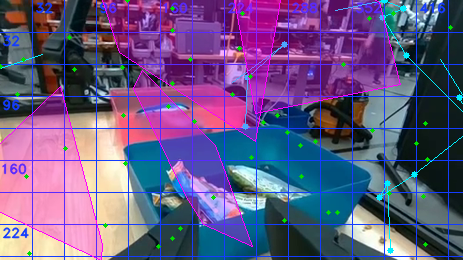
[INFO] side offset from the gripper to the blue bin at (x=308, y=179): right: 5.2 inches
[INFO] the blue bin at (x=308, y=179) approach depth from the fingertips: 10.3 inches
